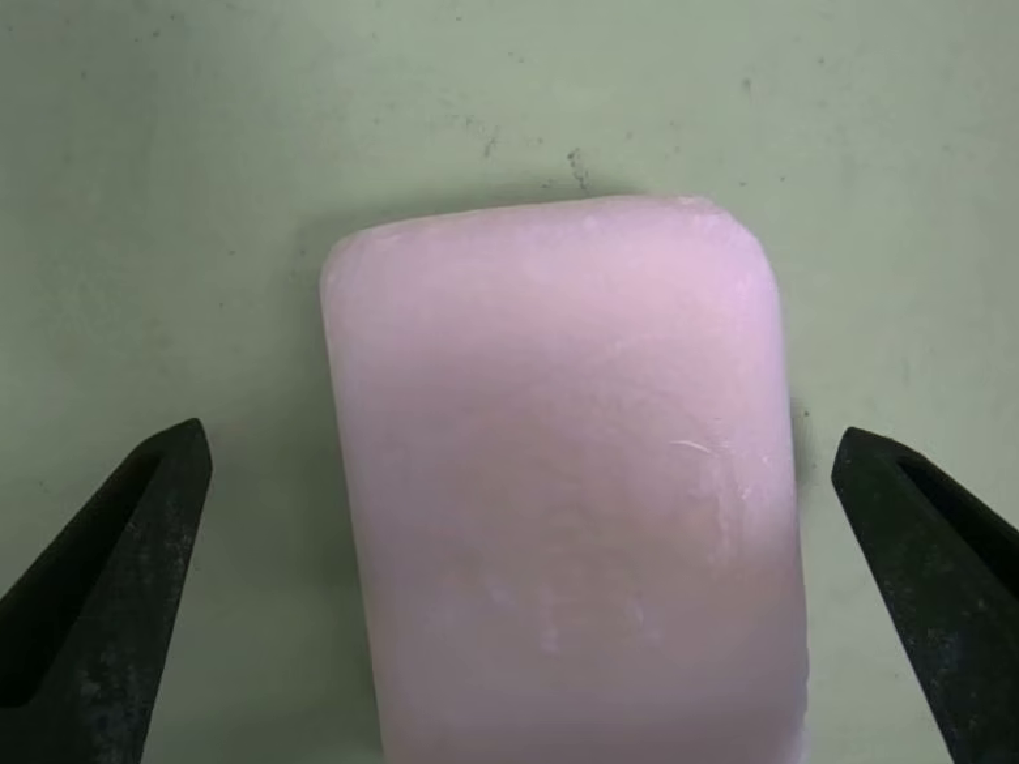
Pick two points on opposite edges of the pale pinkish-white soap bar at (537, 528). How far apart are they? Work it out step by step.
Real span ≈ 5.8 cm
Opposite edges: (359, 552), (795, 494)
Apparent span = √((795 - 359)² + (552 - 494)²) = 440 px
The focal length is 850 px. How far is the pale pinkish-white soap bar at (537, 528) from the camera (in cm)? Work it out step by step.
Distance from the camera = focal length · real span / apparent span = 850 · 5.8 / 440 = 11.2 cm
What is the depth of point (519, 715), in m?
0.110
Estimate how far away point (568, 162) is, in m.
0.131
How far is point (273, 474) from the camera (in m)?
0.131
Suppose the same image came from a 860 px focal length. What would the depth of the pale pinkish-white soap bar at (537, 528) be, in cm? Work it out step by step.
Distance from the camera = focal length · real span / apparent span = 860 · 5.8 / 440 = 11.3 cm
